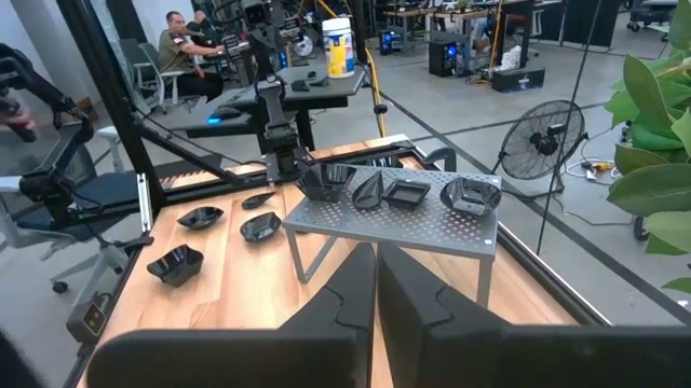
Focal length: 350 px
(1) Tell me how far into the scene the point at (138,261) sits, measured from the camera. Round it.
Solution: 0.7 m.
(2) What's the camera depth reading for the point at (588,198)? Round it.
Solution: 2.2 m.
(3) From where this photo was taken, how far away is the point at (104,163)? Round it.
Solution: 3.4 m.
